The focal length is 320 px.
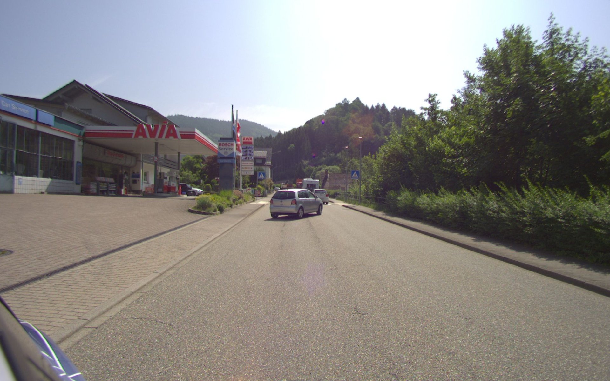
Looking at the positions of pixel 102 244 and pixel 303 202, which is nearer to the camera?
pixel 102 244

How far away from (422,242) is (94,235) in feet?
27.9

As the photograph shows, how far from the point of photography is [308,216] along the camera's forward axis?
15357 mm

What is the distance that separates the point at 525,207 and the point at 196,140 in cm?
2153

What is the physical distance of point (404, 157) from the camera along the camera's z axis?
21.6 m

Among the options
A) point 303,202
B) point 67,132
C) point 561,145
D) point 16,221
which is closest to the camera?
point 16,221

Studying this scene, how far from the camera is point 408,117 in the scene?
2063 centimetres

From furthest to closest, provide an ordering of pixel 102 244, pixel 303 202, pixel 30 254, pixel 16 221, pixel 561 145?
pixel 303 202 → pixel 561 145 → pixel 16 221 → pixel 102 244 → pixel 30 254

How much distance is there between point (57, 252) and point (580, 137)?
13041 mm

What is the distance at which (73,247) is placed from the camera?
256 inches

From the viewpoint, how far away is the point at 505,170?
12458mm

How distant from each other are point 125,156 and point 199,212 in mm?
18011

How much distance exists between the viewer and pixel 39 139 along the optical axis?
1896 cm

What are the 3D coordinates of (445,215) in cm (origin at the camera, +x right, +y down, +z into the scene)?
(598, 103, 1303)

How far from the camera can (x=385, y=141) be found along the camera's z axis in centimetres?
2553

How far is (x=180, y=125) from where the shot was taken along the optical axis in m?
22.9

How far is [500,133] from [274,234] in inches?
387

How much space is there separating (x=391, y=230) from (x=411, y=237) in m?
1.18

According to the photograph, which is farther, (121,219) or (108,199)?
(108,199)

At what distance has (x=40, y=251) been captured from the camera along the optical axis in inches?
232

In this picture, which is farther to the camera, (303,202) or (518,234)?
(303,202)

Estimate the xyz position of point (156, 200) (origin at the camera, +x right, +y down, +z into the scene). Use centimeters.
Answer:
(-754, 58, 1667)

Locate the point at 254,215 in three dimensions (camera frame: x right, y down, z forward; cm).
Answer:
(-232, 129, 1610)
